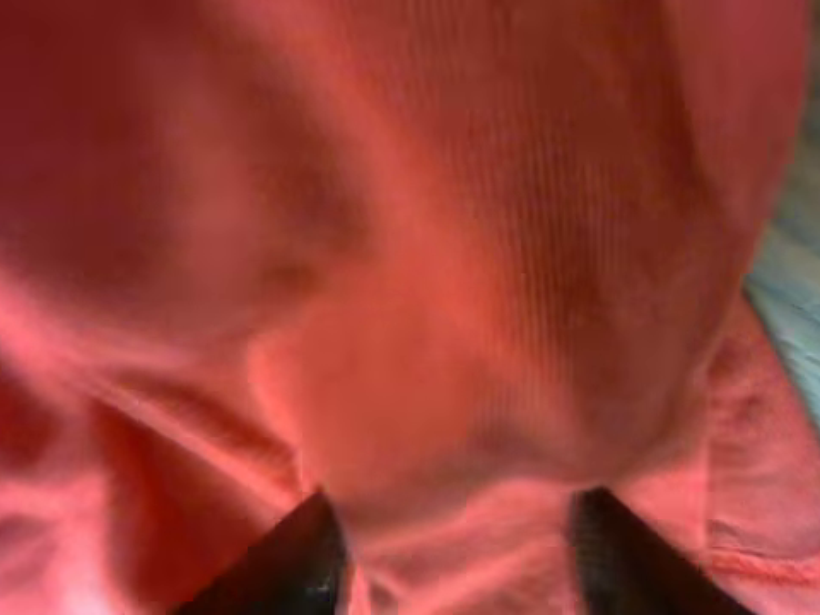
Euclidean distance, fingertips → the fabric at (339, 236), in mm? Number only. 50
